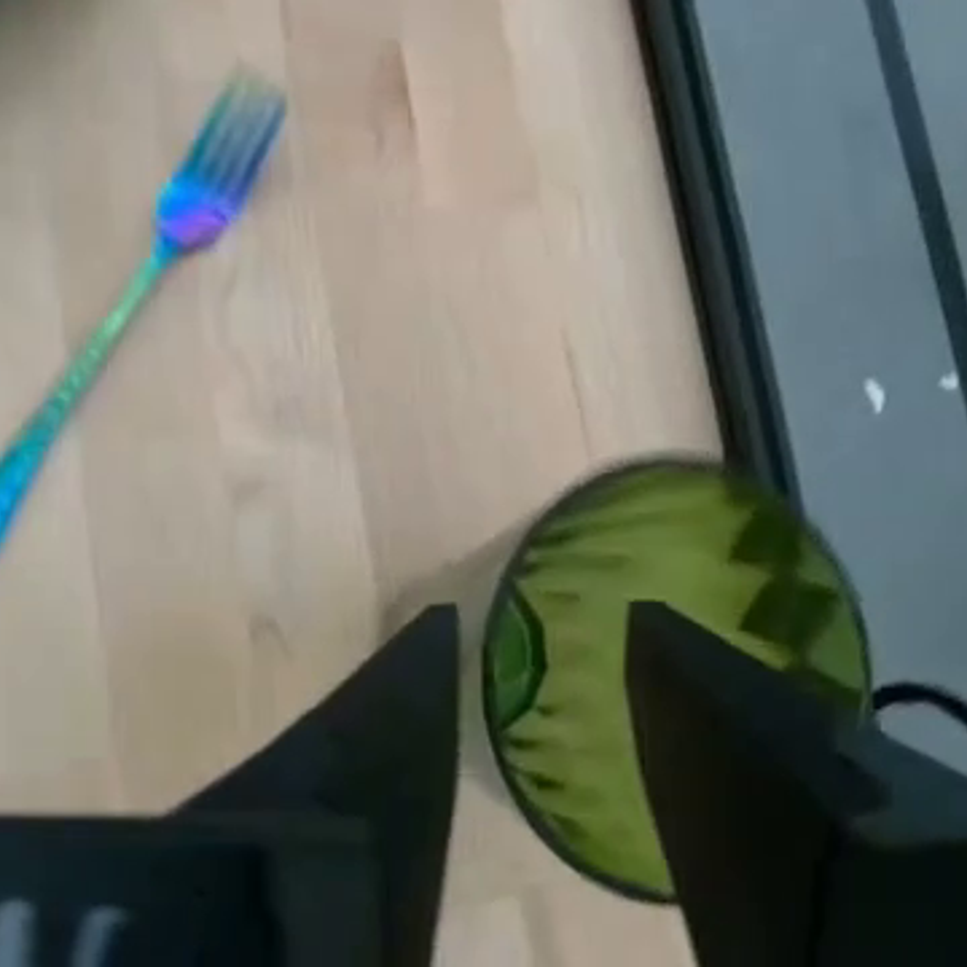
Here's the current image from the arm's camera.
TCP vertical move in camera frame for the slender iridescent light-blue metal fork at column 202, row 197 ... up
fingertip-to-slender iridescent light-blue metal fork lateral offset (inches; positive means right) ... -4.0
the slender iridescent light-blue metal fork depth (from camera) (inches) ... 12.3
